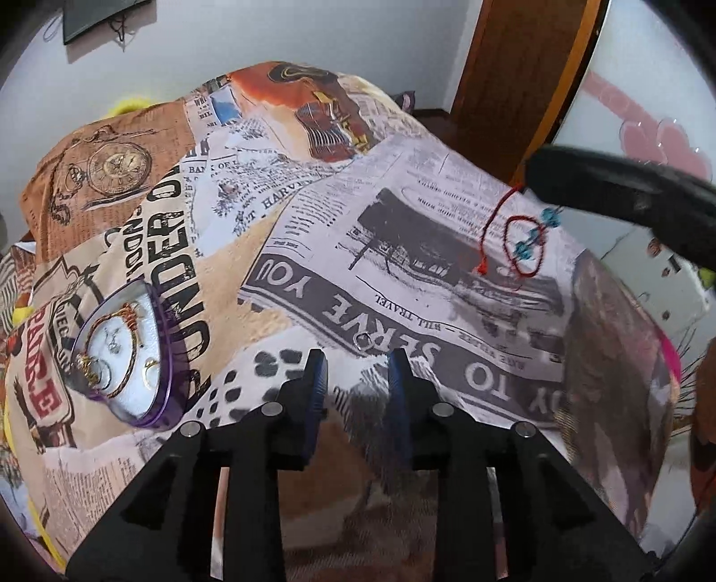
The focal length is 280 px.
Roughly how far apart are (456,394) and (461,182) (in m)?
0.22

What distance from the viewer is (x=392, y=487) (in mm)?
93

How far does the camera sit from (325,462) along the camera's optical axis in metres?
0.10

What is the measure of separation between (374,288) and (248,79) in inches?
24.21

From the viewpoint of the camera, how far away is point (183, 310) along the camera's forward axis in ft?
0.57

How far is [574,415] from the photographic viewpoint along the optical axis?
9.9 cm

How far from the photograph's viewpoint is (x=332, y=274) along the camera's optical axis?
0.16 metres

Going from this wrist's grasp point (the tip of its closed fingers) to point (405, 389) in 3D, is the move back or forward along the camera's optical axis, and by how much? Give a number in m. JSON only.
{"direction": "back", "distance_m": 0.043}

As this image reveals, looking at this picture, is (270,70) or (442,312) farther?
(270,70)

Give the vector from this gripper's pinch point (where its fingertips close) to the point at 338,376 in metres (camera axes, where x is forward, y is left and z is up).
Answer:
(-0.005, 0.009, -0.007)

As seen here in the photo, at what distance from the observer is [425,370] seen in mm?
128

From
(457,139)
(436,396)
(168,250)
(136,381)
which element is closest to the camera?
(436,396)

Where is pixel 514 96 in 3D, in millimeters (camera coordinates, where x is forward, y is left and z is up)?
(1200, -973, 1202)

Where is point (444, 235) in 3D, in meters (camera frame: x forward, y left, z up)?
(0.208, -0.068, 0.042)

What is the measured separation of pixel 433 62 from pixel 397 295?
2.00 metres

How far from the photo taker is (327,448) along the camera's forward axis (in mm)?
104

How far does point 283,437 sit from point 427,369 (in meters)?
0.08

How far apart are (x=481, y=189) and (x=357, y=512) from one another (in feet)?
0.94

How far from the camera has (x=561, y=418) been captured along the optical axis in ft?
0.33

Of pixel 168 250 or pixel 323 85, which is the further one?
pixel 323 85

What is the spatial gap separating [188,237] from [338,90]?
0.44 meters

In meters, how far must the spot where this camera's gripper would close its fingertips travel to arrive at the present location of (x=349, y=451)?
0.04

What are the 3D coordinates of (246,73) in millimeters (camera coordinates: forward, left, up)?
(457, 265, 506)

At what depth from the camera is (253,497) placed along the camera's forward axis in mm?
45

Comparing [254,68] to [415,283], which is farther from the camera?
[254,68]

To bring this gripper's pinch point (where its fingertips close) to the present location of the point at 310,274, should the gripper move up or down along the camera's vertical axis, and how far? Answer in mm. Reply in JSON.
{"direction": "up", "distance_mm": 43}

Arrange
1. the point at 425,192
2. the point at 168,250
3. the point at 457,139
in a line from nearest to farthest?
the point at 168,250, the point at 425,192, the point at 457,139
